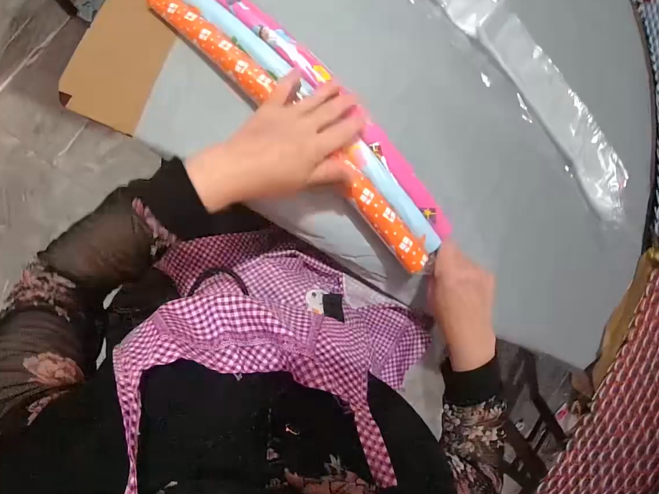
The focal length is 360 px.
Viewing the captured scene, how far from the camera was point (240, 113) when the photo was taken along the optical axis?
1.199 feet

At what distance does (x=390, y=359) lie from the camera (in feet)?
1.52

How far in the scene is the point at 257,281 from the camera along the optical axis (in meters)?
0.40

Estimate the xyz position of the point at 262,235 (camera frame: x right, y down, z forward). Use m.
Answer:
(-0.093, -0.016, 0.486)

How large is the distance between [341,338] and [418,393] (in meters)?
0.70

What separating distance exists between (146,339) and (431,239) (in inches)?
11.86

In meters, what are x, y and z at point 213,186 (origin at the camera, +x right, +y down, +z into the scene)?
(-0.097, -0.051, 0.285)

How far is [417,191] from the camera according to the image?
39.0cm

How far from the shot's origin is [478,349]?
1.146ft

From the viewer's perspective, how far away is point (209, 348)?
24.9 cm

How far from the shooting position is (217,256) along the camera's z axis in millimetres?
432

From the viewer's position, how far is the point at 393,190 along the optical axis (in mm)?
374

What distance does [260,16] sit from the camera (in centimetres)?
34.9

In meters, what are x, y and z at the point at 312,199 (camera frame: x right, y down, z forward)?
(-0.018, -0.053, 0.396)

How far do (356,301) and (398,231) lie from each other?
0.14m
